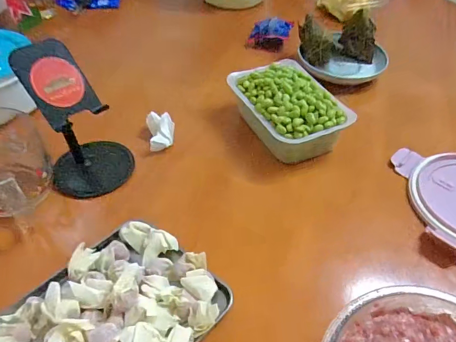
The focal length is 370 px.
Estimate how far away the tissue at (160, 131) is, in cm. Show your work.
Opposite edges: (154, 111), (154, 152)
Real size ~ 5.4 cm
Size in pixels = 152 - 111 = 41 px
Distance from the camera = focal length * real size / size in pixels = 370 * 5.4 / 41 = 48.7 cm
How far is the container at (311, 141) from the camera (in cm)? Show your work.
Opposite edges: (235, 71), (329, 152)
Real size ~ 16.9 cm
Size in pixels = sqrt((329 - 235)**2 + (152 - 71)**2) = 124 px
Distance from the camera = focal length * real size / size in pixels = 370 * 16.9 / 124 = 50.4 cm
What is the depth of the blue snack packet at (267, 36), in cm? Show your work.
Opposite edges: (253, 26), (288, 38)
Real size ~ 6.9 cm
Size in pixels = sqrt((288 - 253)**2 + (38 - 26)**2) = 37 px
Distance from the camera = focal length * real size / size in pixels = 370 * 6.9 / 37 = 69.0 cm
